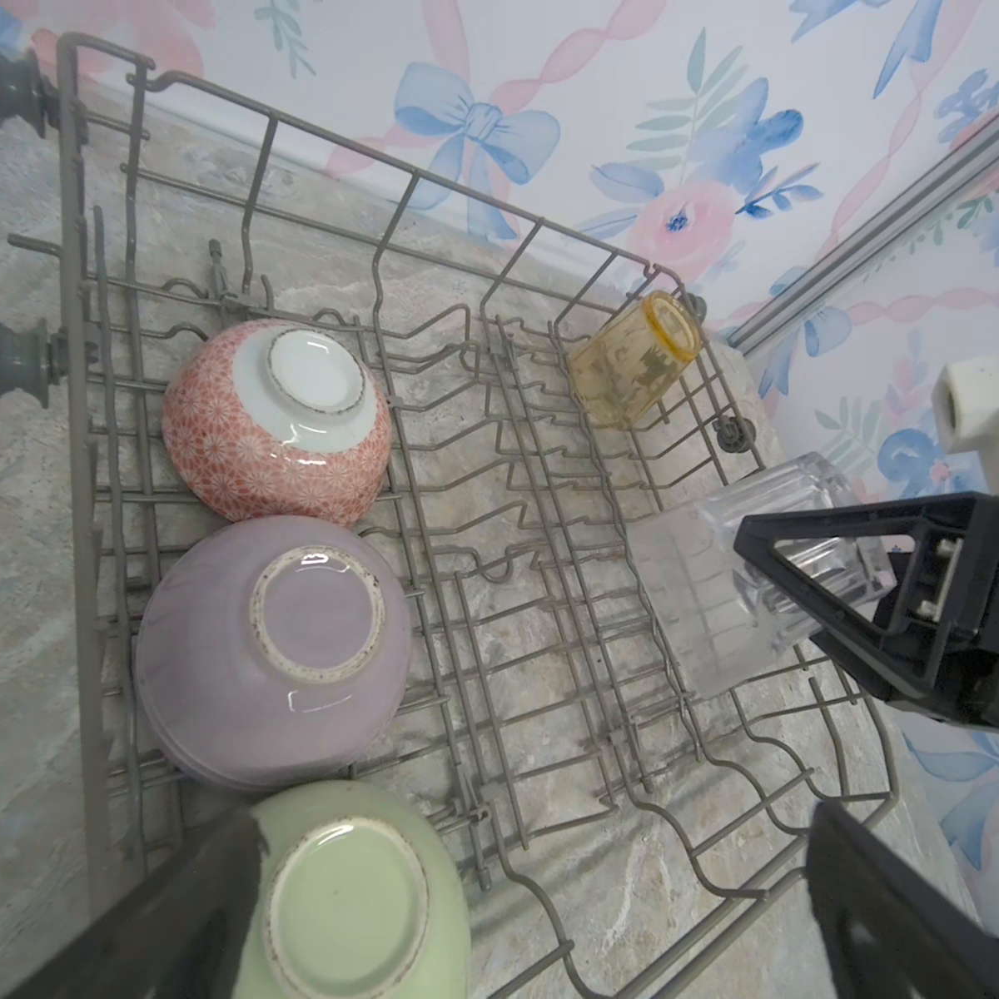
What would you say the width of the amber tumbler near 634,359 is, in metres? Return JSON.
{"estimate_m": 0.074}
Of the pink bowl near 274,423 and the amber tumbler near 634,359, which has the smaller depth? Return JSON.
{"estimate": "pink bowl"}
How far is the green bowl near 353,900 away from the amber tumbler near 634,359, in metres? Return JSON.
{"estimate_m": 0.392}
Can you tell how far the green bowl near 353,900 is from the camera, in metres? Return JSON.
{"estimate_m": 0.178}
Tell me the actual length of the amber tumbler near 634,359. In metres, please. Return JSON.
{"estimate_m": 0.114}
